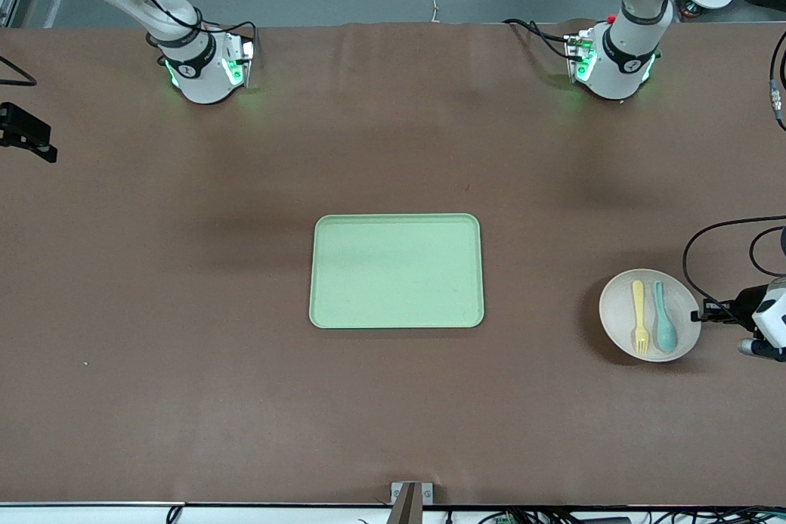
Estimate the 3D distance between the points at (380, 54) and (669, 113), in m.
0.765
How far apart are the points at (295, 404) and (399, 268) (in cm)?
36.5
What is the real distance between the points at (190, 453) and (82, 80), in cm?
102.5
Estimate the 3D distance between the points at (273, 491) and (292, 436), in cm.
10.4
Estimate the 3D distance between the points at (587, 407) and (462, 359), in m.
0.271
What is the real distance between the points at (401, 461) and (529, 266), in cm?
49.9
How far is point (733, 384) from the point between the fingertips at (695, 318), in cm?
17.3
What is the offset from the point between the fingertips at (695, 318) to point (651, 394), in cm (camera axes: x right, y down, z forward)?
-7.4, 16.0, 2.9
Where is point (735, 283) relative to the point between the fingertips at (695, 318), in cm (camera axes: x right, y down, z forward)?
15.2, -6.3, 10.8
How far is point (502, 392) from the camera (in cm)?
103.2
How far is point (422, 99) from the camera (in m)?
1.288
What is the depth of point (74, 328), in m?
1.099
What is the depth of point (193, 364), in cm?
106.6
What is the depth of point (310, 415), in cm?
102.5
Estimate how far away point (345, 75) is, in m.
1.322
